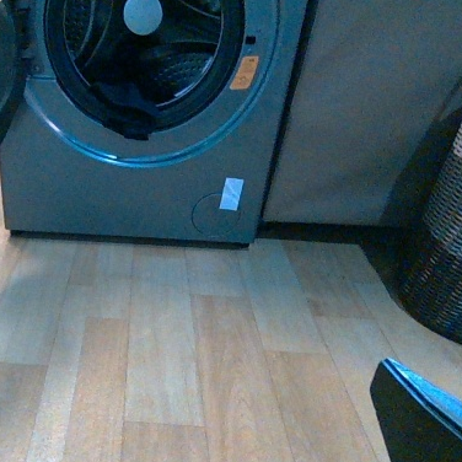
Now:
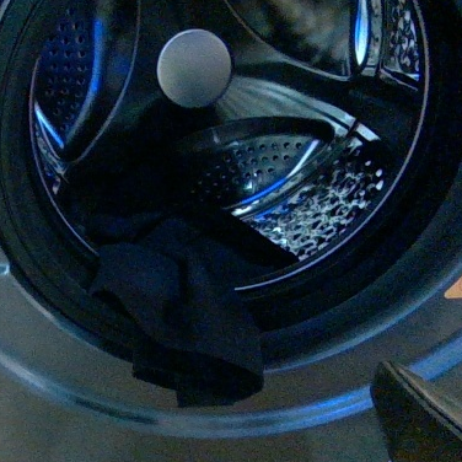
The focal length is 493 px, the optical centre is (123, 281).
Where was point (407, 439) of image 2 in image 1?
on the gripper
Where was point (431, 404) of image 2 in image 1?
on the gripper
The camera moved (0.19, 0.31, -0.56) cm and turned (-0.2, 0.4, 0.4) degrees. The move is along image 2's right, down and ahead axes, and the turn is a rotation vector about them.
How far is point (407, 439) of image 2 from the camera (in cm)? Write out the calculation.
Match in image 1: it moves with the camera, so can't triangulate
Estimated depth ≈ 8.7 cm
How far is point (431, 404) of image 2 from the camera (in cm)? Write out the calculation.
Match in image 1: it moves with the camera, so can't triangulate
Estimated depth ≈ 8.2 cm
